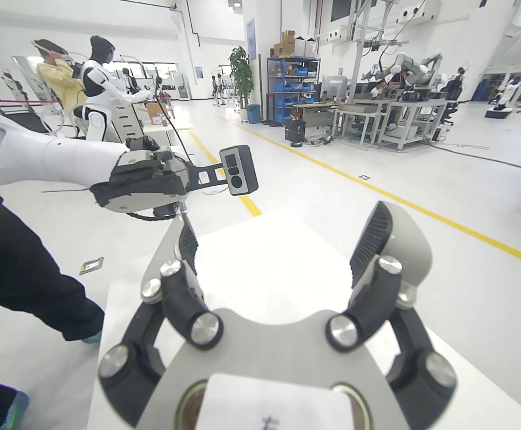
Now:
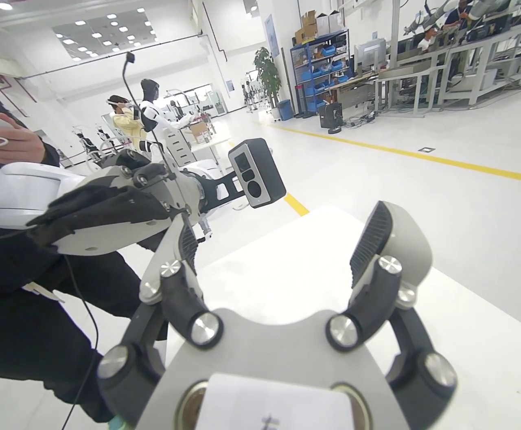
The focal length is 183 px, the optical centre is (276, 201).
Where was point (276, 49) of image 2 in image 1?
[254, 54]
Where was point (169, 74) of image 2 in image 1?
[126, 37]
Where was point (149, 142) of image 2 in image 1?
[88, 109]
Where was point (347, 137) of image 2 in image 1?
[305, 153]
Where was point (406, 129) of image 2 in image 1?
[353, 157]
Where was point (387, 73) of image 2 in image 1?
[345, 107]
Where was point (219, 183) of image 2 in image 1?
[202, 170]
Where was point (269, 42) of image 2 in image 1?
[247, 44]
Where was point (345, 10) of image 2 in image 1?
[320, 40]
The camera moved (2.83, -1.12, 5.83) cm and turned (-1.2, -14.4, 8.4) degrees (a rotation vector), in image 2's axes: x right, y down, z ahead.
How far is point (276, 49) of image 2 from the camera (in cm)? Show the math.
Same point in image 1: (254, 54)
Lens distortion: small
Without the rotation = (254, 54) rotated by (1.2, 14.4, -8.4) degrees = (278, 51)
Disparity in x = 278 - 276 = 2 px, too small to triangulate
Depth ~ 463.2 cm
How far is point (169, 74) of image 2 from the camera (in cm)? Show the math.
Same point in image 1: (126, 37)
Lens distortion: small
Without the rotation = (126, 37) rotated by (1.2, 14.4, -8.4) degrees = (171, 75)
Disparity in x = 171 - 169 = 2 px, too small to triangulate
Depth ~ 564.0 cm
